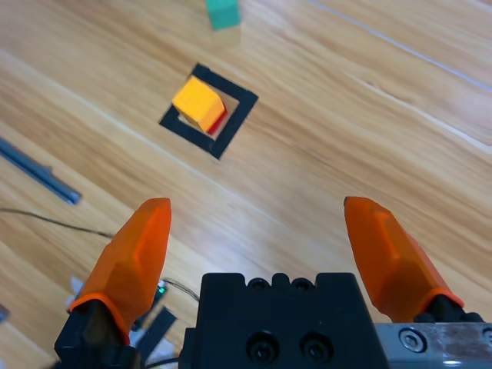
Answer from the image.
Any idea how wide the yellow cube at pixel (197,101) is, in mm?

55

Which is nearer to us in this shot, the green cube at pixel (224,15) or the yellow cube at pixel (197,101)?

yellow cube

